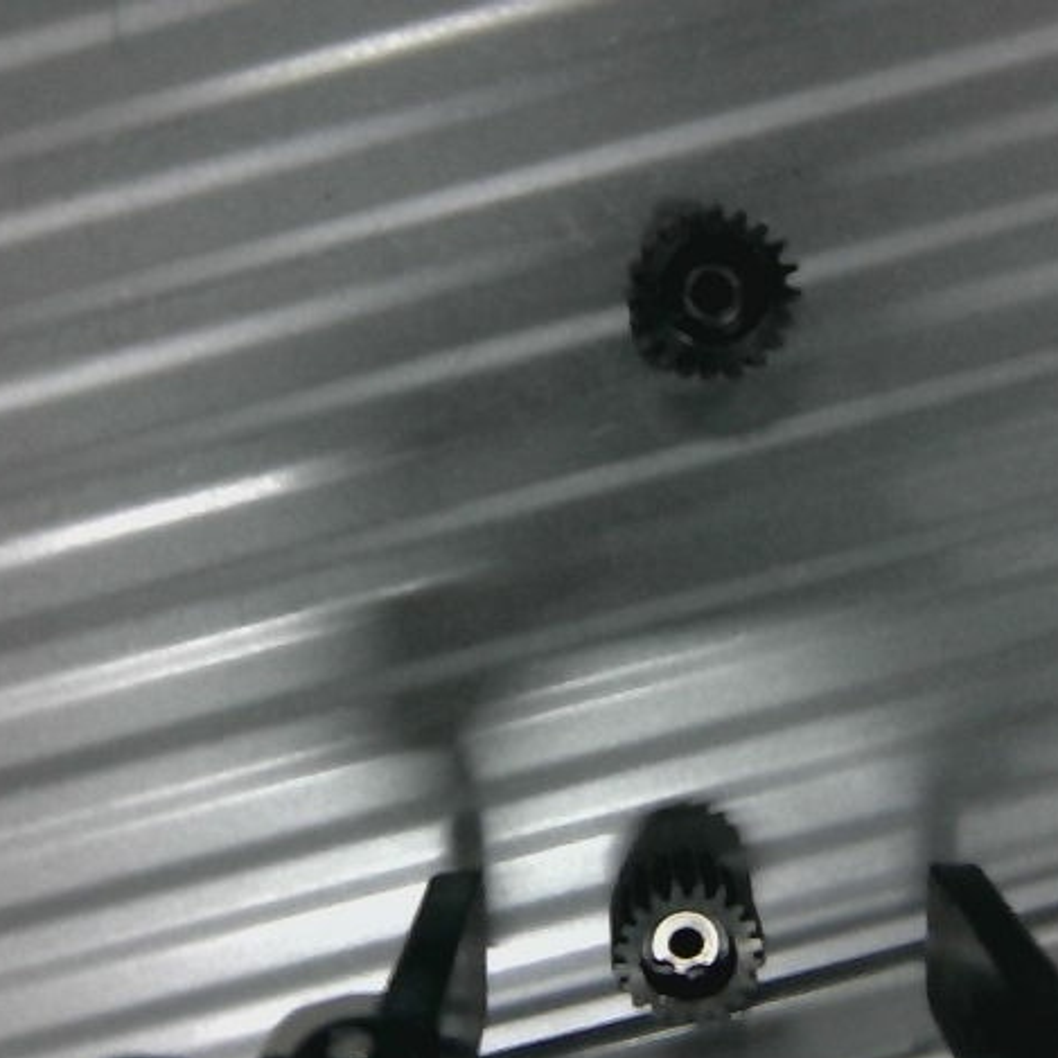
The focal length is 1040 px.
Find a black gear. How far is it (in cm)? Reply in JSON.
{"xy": [713, 292], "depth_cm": 12.9}
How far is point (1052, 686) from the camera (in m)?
0.150
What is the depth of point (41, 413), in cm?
13.7
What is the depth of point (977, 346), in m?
0.140
